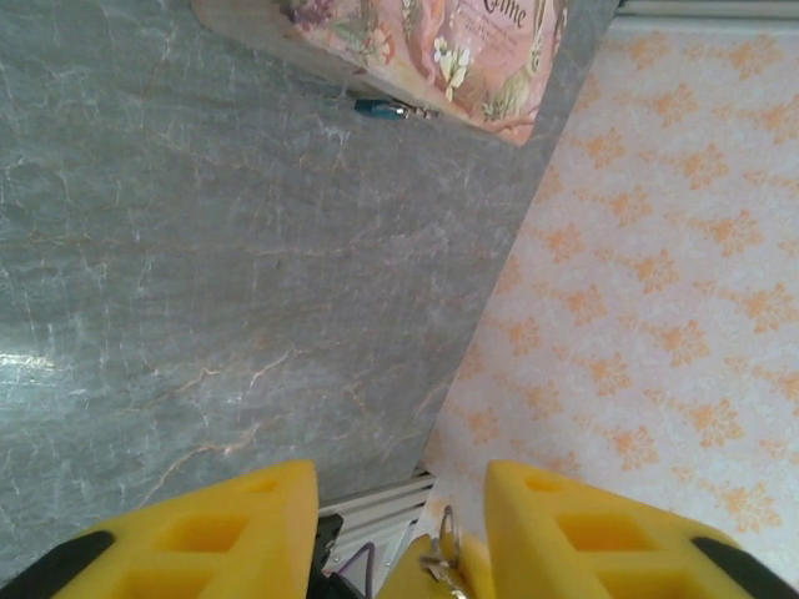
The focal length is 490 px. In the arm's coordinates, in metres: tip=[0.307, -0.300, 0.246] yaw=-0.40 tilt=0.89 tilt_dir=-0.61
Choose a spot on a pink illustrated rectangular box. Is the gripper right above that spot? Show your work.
Pink illustrated rectangular box: pixel (470, 61)
Going straight down, the gripper lands at: (2, 194)
Offset right in the picture ~ 0.237 m
Offset up in the picture ~ 0.027 m
Picture right, in the arm's axes = (cos(yaw), sin(yaw)) = (cos(-0.40), sin(-0.40)) = (0.921, -0.389)
Picture up, in the arm's axes = (-sin(yaw), cos(yaw)) = (0.389, 0.921)
Move = offset right * picture right + offset up * picture up = 0.237 * (0.921, -0.389) + 0.027 * (0.389, 0.921) = (0.229, -0.067) m
Goal = tip + move = (0.307, -0.300) + (0.229, -0.067) = (0.536, -0.367) m
Length of the move = sqrt(0.229**2 + (-0.067)**2) = 0.239 m
Lined up (within 0.02 m)? 0.239 >= 0.02, so no
